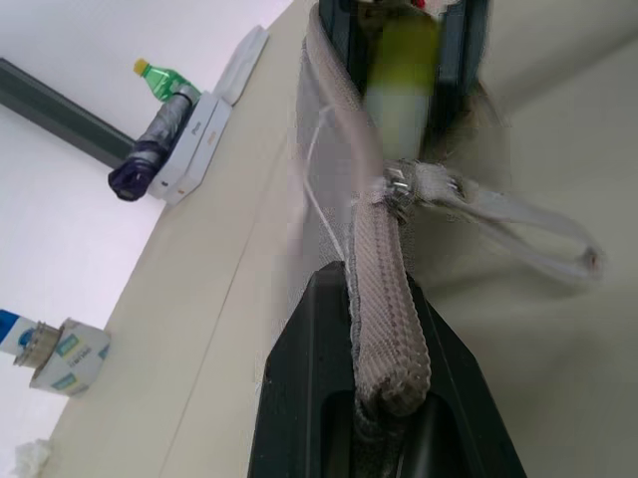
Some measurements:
Query: quick check: the point at (268, 420) or the point at (357, 38) closer to cam?
Result: the point at (268, 420)
Query: Who's closer to the camera, the point at (555, 285) or the point at (481, 386)?
Result: the point at (481, 386)
Query: Would you say the point at (473, 189) or the point at (478, 45) is farther from the camera?
Result: the point at (478, 45)
Query: From this vantage point, how far off is the point at (396, 78)?
Result: ~13.0 centimetres
Query: How far would I have to move to get from the point at (473, 189) to the point at (357, 38) in a straight line?
Result: ~8.3 centimetres
